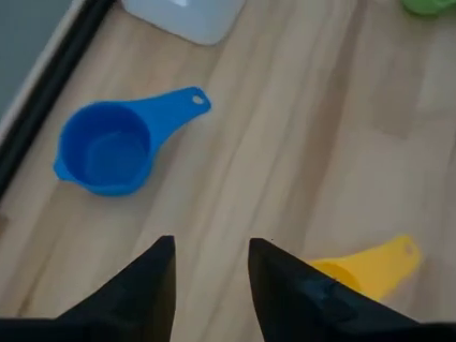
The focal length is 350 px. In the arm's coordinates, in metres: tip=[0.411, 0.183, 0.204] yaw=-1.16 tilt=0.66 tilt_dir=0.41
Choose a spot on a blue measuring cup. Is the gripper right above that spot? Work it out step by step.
Blue measuring cup: at (115, 133)
Going straight down, the gripper lands at: (202, 290)
Offset right in the image ≈ -0.083 m
Offset up in the image ≈ 0.146 m
Image right, in the arm's axes = (cos(yaw), sin(yaw)) = (cos(-1.16), sin(-1.16)) = (0.399, -0.917)
Image up, in the arm's axes = (-sin(yaw), cos(yaw)) = (0.917, 0.399)
Move = offset right · image right + offset up · image up = -0.083 · (0.399, -0.917) + 0.146 · (0.917, 0.399) = (0.101, 0.134) m
New position = tip + move = (0.411, 0.183) + (0.101, 0.134) = (0.512, 0.317) m
Length of the move = √(0.101² + 0.134²) = 0.168 m
Lined up (within 0.02 m)? 0.168 ≥ 0.02, so no
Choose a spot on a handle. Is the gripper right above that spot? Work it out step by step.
Handle: at (167, 110)
Going straight down, the gripper lands at: (202, 290)
Offset right in the image ≈ -0.029 m
Offset up in the image ≈ 0.148 m
Image right, in the arm's axes = (cos(yaw), sin(yaw)) = (cos(-1.16), sin(-1.16)) = (0.399, -0.917)
Image up, in the arm's axes = (-sin(yaw), cos(yaw)) = (0.917, 0.399)
Move = offset right · image right + offset up · image up = -0.029 · (0.399, -0.917) + 0.148 · (0.917, 0.399) = (0.124, 0.086) m
New position = tip + move = (0.411, 0.183) + (0.124, 0.086) = (0.535, 0.269) m
Length of the move = √(0.124² + 0.086²) = 0.151 m
Lined up (within 0.02 m)? 0.151 ≥ 0.02, so no
